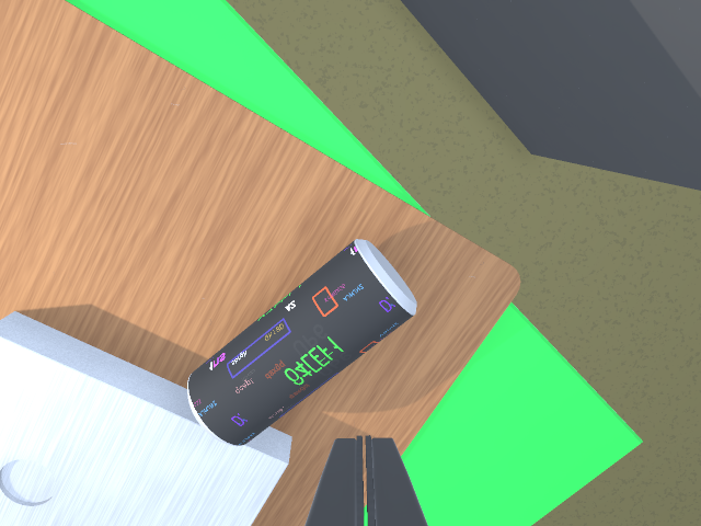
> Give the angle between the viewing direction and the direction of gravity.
About 17 deg
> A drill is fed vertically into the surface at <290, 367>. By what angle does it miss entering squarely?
About 3 deg
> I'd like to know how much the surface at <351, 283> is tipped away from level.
About 36 deg
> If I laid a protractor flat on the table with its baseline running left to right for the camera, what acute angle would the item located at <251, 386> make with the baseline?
About 40 deg
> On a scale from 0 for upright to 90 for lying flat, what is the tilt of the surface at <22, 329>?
About 0 deg
